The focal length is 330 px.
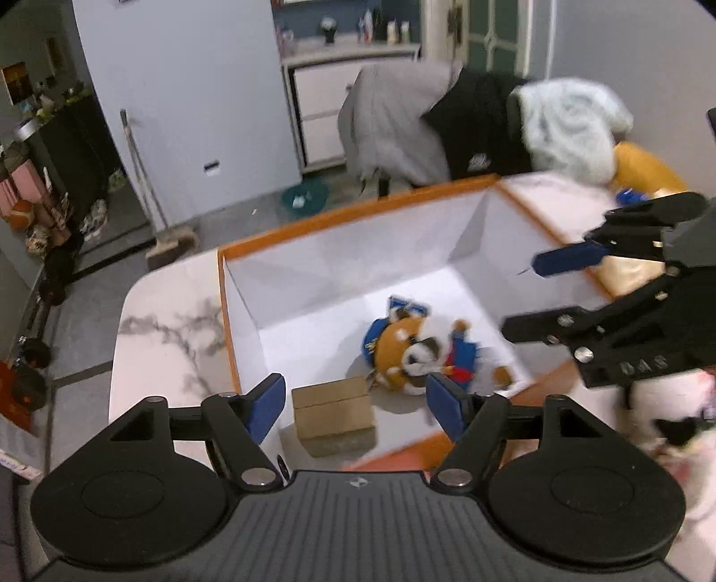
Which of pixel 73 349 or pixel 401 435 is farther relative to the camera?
pixel 73 349

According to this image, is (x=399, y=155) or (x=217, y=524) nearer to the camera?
(x=217, y=524)

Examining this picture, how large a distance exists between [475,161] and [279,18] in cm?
172.7

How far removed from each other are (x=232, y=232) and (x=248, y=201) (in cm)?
26.5

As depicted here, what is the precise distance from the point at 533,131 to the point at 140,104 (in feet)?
5.346

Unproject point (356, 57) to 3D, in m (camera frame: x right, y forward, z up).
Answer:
(-0.009, 1.445, 1.297)

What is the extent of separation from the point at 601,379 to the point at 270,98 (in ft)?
5.802

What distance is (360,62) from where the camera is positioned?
1457mm

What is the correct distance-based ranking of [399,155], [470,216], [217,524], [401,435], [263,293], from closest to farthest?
[217,524], [401,435], [263,293], [470,216], [399,155]

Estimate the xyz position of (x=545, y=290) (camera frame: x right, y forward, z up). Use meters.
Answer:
(0.187, 0.295, 0.010)

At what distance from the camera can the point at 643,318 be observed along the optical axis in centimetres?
10.4

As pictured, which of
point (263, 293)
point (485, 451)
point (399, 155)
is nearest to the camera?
point (485, 451)

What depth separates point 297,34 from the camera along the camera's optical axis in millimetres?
1585

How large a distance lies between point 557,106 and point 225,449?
2.587ft

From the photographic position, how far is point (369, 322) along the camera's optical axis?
357mm

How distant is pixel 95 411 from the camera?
1.036 metres

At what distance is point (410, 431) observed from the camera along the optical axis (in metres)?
0.277

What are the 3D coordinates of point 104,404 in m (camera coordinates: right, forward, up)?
(-1.075, 1.060, -0.445)

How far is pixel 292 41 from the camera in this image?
58.31 inches

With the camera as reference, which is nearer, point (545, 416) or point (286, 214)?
point (545, 416)

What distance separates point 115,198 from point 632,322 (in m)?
3.280

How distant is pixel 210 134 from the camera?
143.7 cm

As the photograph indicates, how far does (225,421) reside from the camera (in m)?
0.081
